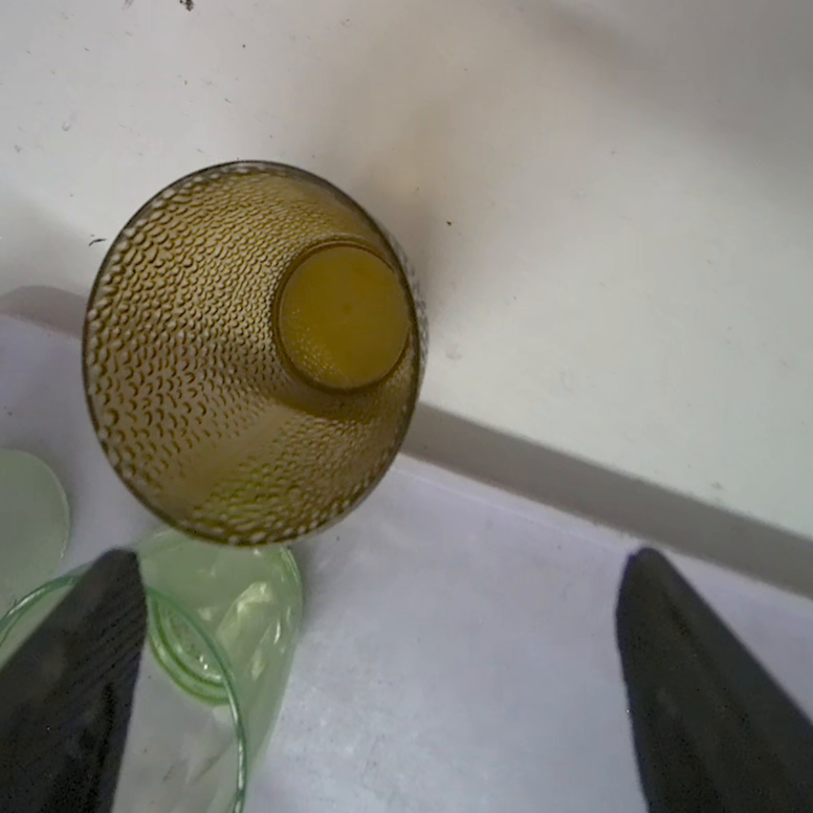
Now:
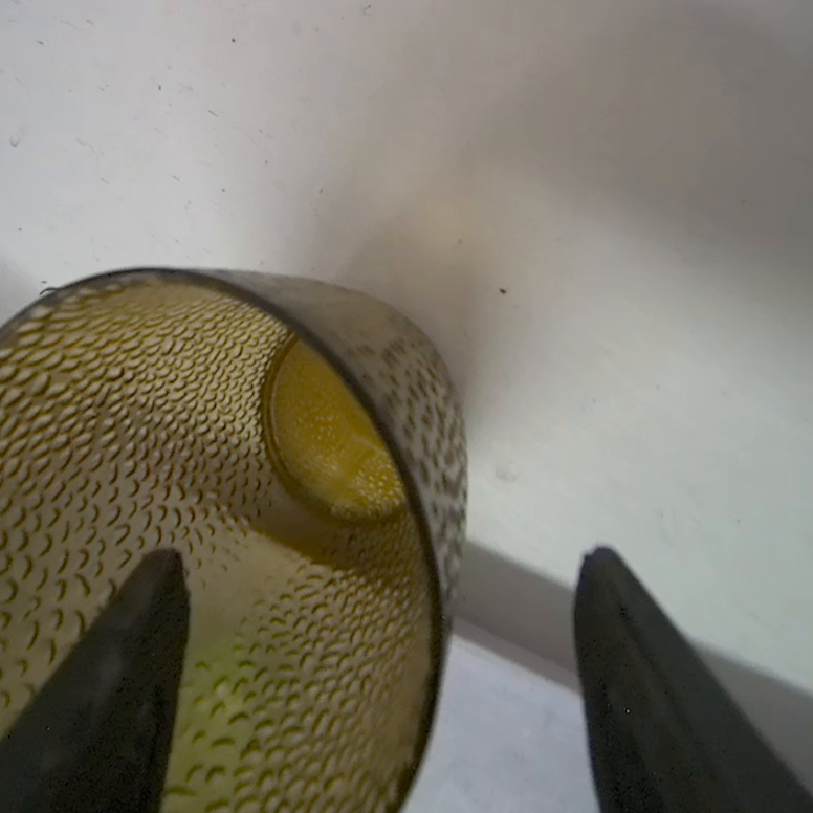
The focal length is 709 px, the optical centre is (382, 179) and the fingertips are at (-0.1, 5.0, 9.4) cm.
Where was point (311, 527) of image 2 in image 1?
[311, 396]
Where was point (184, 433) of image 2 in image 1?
[219, 328]
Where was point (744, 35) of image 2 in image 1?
[610, 39]
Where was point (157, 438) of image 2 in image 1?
[202, 330]
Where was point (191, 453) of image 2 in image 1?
[223, 345]
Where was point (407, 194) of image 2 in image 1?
[377, 156]
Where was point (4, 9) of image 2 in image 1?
[55, 24]
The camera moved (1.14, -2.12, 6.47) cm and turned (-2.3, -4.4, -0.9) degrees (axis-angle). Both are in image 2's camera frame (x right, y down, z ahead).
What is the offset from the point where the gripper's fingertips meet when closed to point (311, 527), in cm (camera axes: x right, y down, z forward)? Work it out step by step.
Same point in image 1: (311, 396)
Lens distortion: small
Corrected for the turn = (311, 396) rotated by (2.3, 4.4, 0.9) degrees = (363, 364)
Shift in y = 364 − 527 = -163 px
Pixels from centre = 364 − 179 = 185 px
Depth = (focal length × move down − pixels from centre × move ahead) ÷ shift = (709 × (-2.12) − 185 × 6.47) ÷ (-163) = (-1503.08 − 1196.95) ÷ (-163) = -2700.03 ÷ (-163) = 16.6 cm
Right of the camera ≈ -1.7 cm
Down from the camera ≈ 7.6 cm
From the fingertips = (right, down, depth) − fingertips = (-1.7, 7.6, 16.6) − (-0.1, 5.0, 9.4) = (-1.6, 2.6, 7.2) cm
Between the fingers? no
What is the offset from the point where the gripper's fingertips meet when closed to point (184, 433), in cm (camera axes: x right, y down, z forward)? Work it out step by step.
Same point in image 1: (219, 328)
Lens distortion: small
Corrected for the turn = (219, 328) rotated by (2.3, 4.4, 0.9) degrees = (274, 294)
Shift in y = 294 − 433 = -139 px
Pixels from centre = 294 − 179 = 115 px
Depth = (focal length × move down − pixels from centre × move ahead) ÷ shift = (709 × (-2.12) − 115 × 6.47) ÷ (-139) = (-1503.08 − 744.05) ÷ (-139) = -2247.13 ÷ (-139) = 16.2 cm
Right of the camera ≈ -4.5 cm
Down from the camera ≈ 5.4 cm
From the fingertips = (right, down, depth) − fingertips = (-4.5, 5.4, 16.2) − (-0.1, 5.0, 9.4) = (-4.4, 0.4, 6.8) cm
Between the fingers? no
